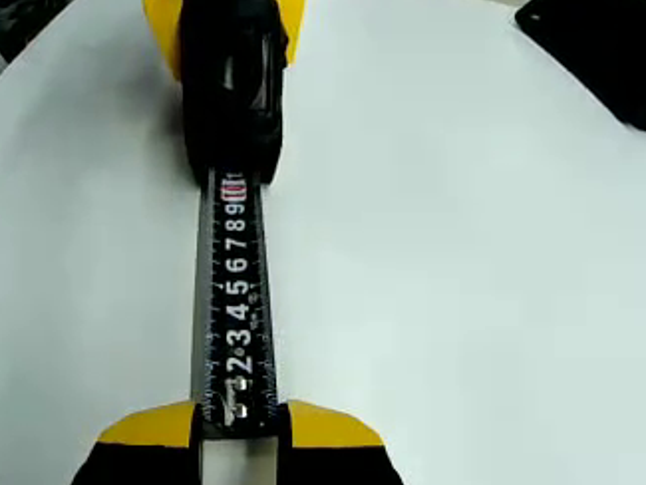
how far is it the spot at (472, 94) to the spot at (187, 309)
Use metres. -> 0.259 metres
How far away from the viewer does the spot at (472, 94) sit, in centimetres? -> 29.7 centimetres
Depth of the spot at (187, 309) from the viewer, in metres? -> 0.156 metres
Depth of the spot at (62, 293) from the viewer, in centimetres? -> 14.8 centimetres
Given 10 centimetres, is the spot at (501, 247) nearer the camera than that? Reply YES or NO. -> NO
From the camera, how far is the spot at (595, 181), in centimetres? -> 25.4 centimetres
